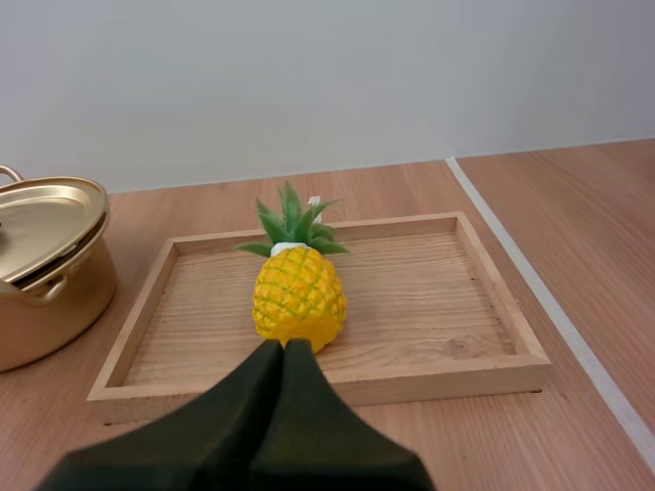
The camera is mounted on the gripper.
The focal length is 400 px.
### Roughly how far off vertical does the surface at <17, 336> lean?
17 degrees.

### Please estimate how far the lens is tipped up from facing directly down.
54 degrees.

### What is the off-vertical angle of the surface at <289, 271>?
83 degrees.

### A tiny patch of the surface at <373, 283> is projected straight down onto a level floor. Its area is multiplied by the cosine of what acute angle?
0 degrees.

